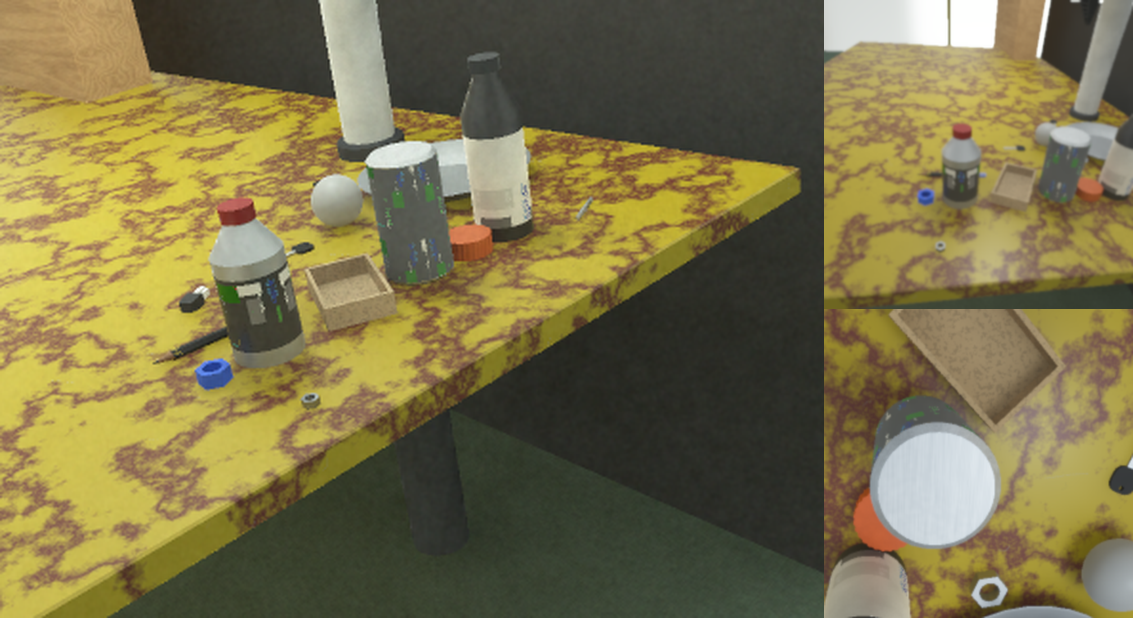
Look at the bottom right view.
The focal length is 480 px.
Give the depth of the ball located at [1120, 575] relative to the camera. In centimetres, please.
It's roughly 35.1 centimetres from the lens.

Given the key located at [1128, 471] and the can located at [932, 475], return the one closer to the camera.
Closer: the can

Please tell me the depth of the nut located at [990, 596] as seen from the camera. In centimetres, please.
Its depth is about 38.7 centimetres.

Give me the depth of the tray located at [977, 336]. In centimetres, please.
About 34.0 centimetres from the camera.

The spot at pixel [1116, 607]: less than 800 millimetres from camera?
Yes.

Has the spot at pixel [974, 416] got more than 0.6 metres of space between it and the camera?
No.

